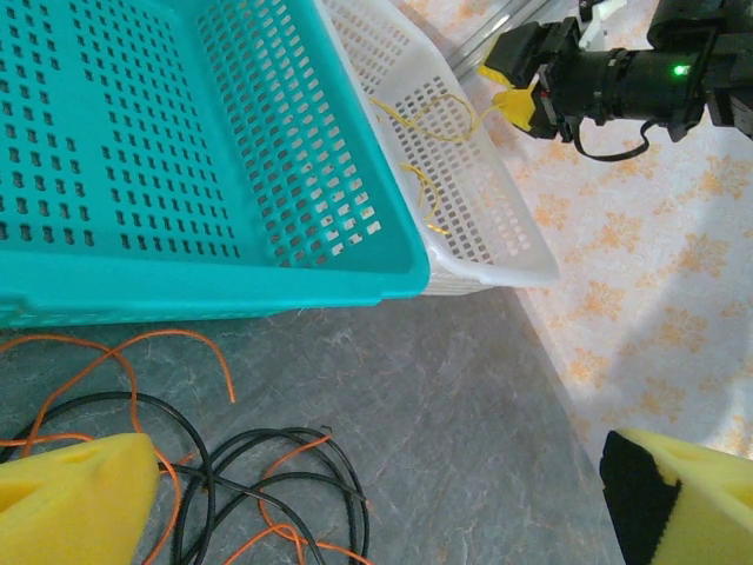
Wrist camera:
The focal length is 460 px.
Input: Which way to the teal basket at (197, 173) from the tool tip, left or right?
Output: left
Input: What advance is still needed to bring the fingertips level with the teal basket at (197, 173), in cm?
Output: 24.4 centimeters
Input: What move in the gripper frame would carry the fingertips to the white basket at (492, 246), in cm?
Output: right by 12.6 centimeters, then down by 11.2 centimeters, then forward by 40.7 centimeters
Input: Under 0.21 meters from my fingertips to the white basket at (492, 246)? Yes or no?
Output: no
